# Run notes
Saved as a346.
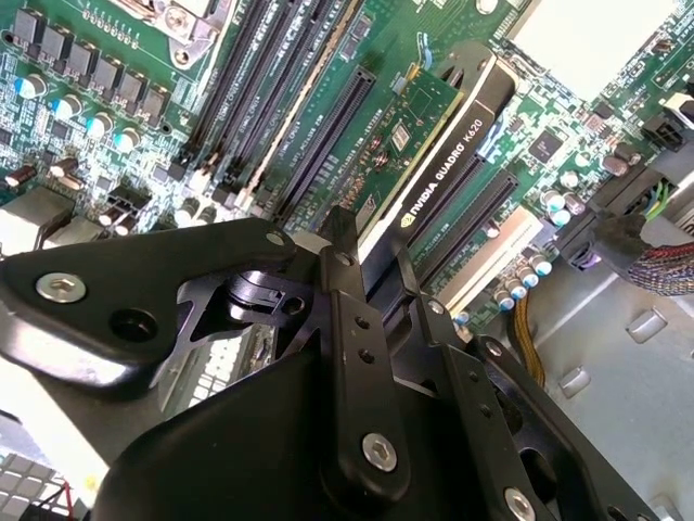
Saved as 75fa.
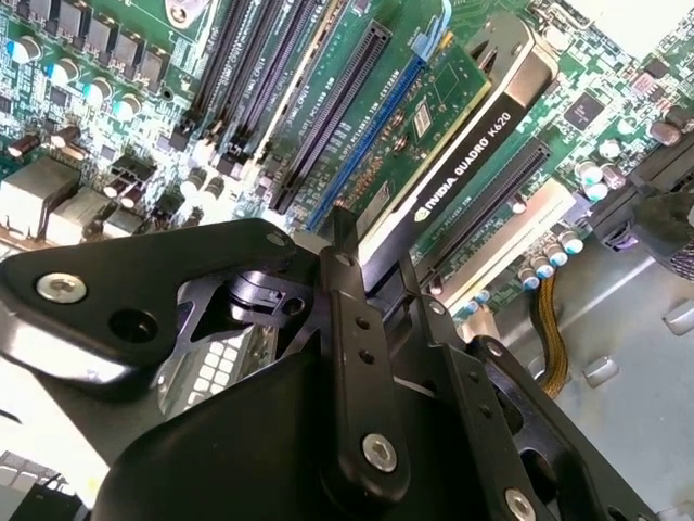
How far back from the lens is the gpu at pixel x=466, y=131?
0.110 m

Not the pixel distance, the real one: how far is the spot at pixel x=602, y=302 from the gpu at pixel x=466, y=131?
0.129 m

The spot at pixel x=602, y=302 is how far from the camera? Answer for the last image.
0.192 m

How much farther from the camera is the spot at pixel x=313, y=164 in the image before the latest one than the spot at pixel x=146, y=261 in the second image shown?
0.119 m

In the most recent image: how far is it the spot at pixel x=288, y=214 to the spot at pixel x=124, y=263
0.137 m

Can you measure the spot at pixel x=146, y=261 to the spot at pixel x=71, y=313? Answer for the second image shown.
0.019 m

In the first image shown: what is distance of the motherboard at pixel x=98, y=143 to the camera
0.194 m

